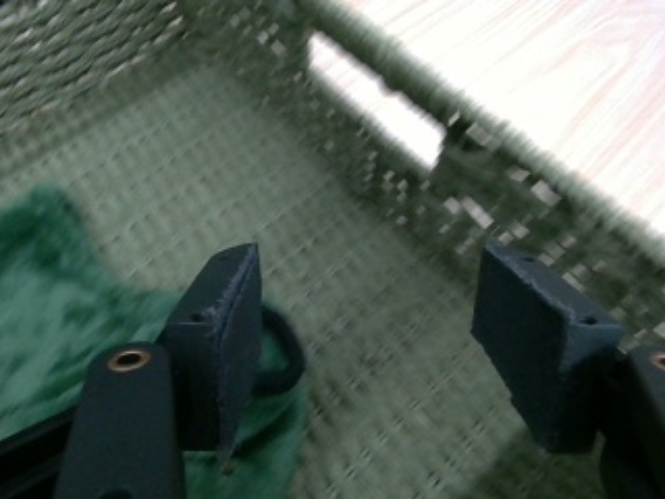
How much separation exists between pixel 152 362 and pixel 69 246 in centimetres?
20.2

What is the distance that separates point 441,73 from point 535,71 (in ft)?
0.211

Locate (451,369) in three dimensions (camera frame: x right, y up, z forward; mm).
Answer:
(60, -60, 225)

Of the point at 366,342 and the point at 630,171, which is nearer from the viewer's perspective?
the point at 366,342

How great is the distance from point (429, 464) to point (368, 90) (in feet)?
0.754

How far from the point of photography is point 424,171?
19.6 cm

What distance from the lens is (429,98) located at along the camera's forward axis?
0.152 meters

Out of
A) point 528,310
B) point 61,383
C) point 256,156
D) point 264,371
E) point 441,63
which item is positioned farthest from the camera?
point 441,63

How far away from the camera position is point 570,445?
0.249ft

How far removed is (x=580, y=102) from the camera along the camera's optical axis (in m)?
0.297

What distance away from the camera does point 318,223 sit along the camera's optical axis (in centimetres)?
26.0

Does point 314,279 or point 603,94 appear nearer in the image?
point 314,279

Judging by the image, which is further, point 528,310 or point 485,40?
point 485,40

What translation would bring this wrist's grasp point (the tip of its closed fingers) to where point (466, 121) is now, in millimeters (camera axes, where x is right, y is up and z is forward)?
(35, 49, 34)

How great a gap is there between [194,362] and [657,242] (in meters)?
0.134

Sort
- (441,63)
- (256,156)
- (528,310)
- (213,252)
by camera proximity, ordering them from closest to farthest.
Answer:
(528,310), (213,252), (256,156), (441,63)

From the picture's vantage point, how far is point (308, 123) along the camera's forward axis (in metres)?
0.262

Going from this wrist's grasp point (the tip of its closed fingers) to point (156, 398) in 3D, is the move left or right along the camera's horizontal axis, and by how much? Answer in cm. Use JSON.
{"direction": "left", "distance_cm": 3.3}

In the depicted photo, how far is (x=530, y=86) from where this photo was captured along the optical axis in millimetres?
304

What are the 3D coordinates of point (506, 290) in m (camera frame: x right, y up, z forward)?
(0.035, -0.008, 0.090)

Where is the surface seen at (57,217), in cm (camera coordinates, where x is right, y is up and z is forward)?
(-14.4, 1.7, 23.4)

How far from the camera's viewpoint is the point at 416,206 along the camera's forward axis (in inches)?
8.79

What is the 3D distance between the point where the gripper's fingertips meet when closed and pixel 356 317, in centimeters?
12.7

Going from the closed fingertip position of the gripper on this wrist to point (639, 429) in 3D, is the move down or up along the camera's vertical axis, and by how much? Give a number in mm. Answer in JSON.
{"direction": "down", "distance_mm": 17}

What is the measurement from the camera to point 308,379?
0.225 m

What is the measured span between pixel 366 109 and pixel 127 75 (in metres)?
0.167

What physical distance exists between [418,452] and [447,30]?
0.284m
